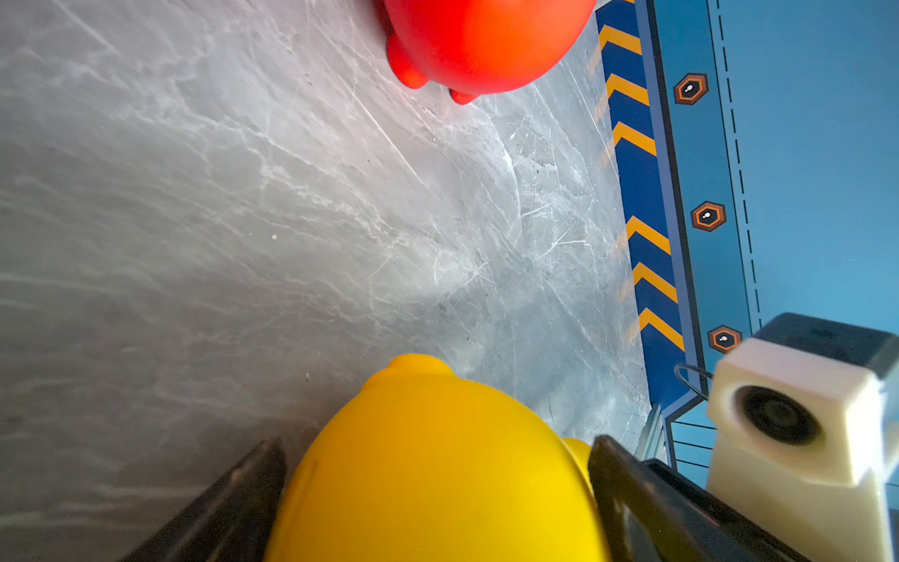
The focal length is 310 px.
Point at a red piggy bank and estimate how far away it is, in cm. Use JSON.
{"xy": [475, 45], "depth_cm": 13.9}
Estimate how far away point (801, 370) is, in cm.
9.6
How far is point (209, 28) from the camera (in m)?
0.111
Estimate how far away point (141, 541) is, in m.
0.088
